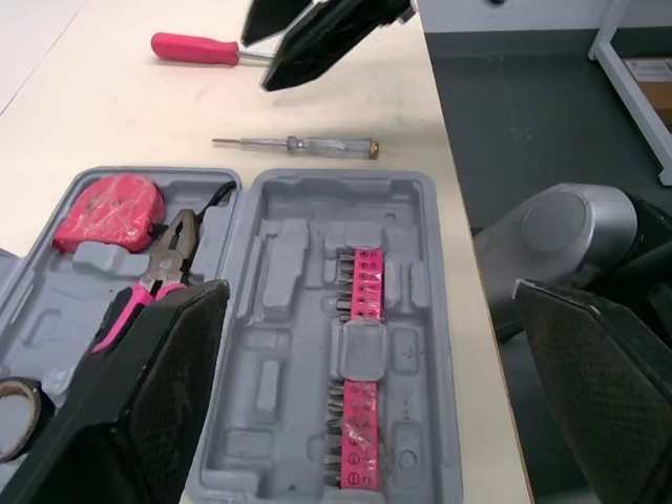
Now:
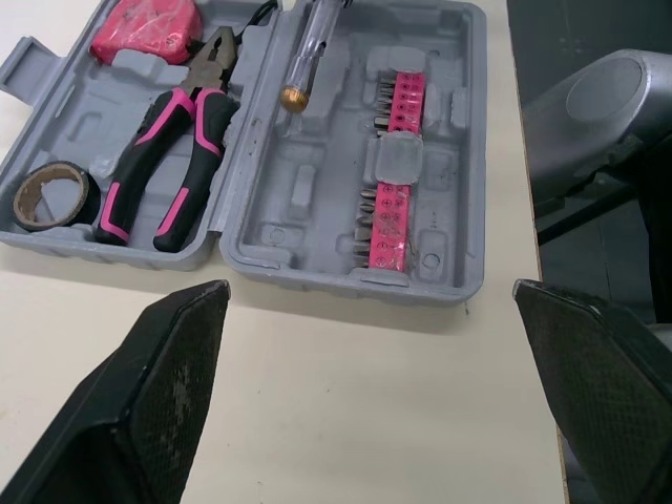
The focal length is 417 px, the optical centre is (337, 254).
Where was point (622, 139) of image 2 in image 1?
[580, 268]
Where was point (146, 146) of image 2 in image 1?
[104, 353]
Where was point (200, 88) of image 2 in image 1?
[160, 282]
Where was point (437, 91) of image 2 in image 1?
[395, 267]
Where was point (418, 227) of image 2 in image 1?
[390, 420]
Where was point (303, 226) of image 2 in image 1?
[271, 430]
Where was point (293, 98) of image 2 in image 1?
moved
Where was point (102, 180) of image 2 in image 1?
[56, 396]
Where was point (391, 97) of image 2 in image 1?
[351, 276]
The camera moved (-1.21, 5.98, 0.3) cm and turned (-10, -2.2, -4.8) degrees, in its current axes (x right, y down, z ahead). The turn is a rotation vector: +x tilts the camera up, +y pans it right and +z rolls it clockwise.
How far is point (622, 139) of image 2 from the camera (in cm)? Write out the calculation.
Same point in image 1: (580, 268)
Lens distortion: small
With the camera's turn undone = (580, 268) rotated by (10, 2.2, 4.8) degrees = (604, 216)
Parallax in y = 216 − 139 = 77 px
Pixels from centre = 216 − 254 = -38 px
Depth = (focal length × move down − pixels from centre × move ahead) / parallax = (417 × 5.98 − (-38) × 0.3) / 77 = (2493.66 − (-11.4)) / 77 = 2505.06 / 77 = 32.5 cm
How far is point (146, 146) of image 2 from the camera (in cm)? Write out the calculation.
Same point in image 1: (104, 353)
Lens distortion: small
With the camera's turn undone = (104, 353) rotated by (10, 2.2, 4.8) degrees = (125, 259)
Parallax in y = 259 − 146 = 113 px
Pixels from centre = 259 − 254 = 5 px
Depth = (focal length × move down − pixels from centre × move ahead) / parallax = (417 × 5.98 − 5 × 0.3) / 113 = (2493.66 − 1.5) / 113 = 2492.16 / 113 = 22.1 cm
